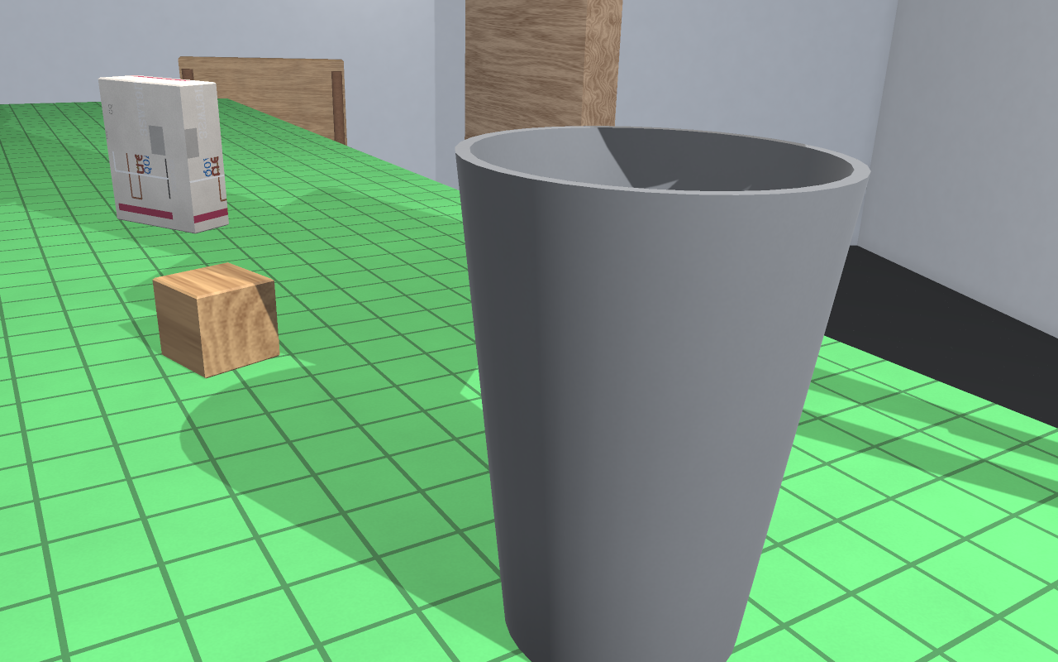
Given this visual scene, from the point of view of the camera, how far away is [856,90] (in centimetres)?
378.8

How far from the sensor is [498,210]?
6.13 inches

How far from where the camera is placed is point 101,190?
2.139 feet

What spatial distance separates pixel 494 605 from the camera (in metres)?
0.218

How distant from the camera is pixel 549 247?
0.150 metres

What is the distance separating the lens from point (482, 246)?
0.539 feet

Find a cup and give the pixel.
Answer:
(644, 369)

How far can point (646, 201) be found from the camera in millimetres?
140

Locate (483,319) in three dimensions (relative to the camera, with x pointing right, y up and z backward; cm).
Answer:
(-0.9, 0.2, -17.3)

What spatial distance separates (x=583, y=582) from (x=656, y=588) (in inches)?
0.59

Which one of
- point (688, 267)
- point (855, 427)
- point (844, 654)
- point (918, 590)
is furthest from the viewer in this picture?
point (855, 427)

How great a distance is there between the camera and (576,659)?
0.620 feet

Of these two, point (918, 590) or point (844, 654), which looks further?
point (918, 590)

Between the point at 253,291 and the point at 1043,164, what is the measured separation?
327.5 cm

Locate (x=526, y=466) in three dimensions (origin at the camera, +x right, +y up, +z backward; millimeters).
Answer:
(-1, -27, -175)

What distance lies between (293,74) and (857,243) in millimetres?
2783

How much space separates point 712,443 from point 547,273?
0.045 m

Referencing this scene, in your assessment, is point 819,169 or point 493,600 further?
point 493,600
